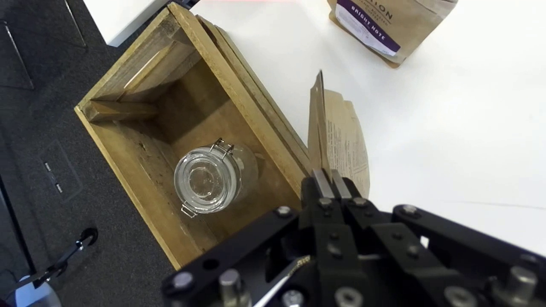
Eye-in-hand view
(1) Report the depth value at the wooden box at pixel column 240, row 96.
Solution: 14 in
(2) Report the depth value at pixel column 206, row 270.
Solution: 3 in
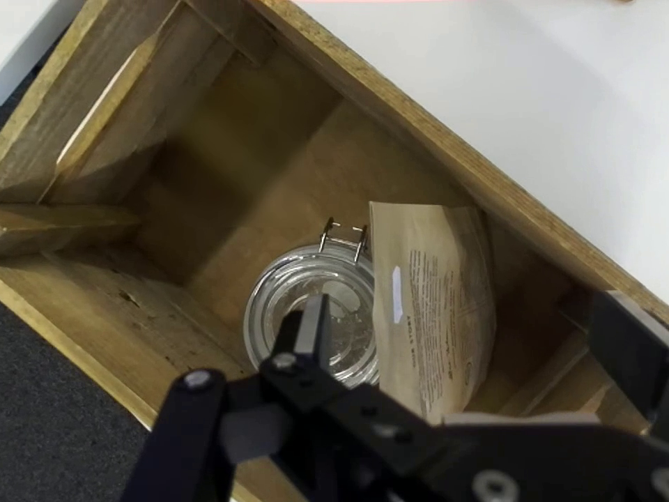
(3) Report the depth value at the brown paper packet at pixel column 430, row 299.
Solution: 9 in
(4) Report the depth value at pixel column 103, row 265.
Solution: 14 in
